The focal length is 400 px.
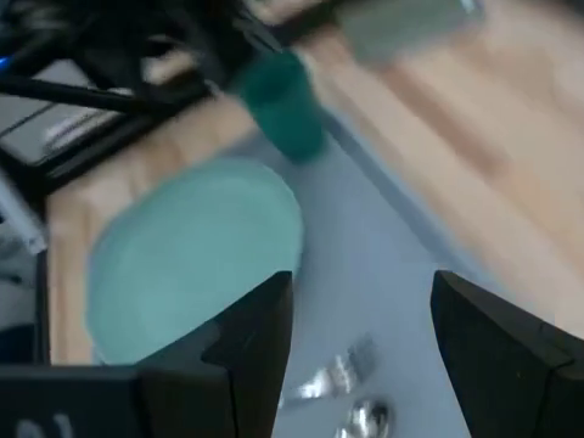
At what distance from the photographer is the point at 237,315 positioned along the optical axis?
7.8 centimetres

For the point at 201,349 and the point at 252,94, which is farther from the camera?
the point at 252,94

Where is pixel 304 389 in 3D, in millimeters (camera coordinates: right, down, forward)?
(12, 149, 342)

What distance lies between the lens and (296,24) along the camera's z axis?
25.45 inches

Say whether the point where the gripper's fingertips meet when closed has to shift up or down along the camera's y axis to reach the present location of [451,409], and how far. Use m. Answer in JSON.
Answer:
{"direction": "down", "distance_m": 0.126}

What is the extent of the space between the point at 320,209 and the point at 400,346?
17.2 centimetres

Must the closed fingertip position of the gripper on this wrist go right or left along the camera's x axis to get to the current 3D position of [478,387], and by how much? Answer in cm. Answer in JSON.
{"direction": "right", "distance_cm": 1.7}

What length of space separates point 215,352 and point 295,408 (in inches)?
12.14

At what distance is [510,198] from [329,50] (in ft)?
1.218

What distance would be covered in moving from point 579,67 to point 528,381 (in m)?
0.482

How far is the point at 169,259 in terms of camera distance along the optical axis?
493 mm

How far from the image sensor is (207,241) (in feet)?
1.585

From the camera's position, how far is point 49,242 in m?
0.610

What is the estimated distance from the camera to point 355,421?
0.311 metres

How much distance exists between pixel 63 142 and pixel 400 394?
65.3cm

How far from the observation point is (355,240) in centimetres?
39.8

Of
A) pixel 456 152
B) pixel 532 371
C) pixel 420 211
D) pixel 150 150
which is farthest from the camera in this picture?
pixel 150 150

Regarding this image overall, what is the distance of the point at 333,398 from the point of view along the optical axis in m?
0.328

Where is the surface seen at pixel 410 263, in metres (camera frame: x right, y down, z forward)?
(0.112, 0.042, 0.361)

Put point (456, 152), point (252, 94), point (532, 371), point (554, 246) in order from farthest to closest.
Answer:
point (252, 94) > point (456, 152) > point (554, 246) > point (532, 371)

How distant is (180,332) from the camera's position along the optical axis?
42.9cm

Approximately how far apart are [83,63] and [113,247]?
226mm

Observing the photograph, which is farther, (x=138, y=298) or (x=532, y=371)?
(x=138, y=298)

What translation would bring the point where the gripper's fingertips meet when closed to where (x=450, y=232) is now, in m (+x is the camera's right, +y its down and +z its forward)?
(0.124, -0.006, 0.238)

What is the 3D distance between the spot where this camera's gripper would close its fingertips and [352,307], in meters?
0.266

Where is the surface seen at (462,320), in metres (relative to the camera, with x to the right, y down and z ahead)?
(0.036, 0.021, 0.080)
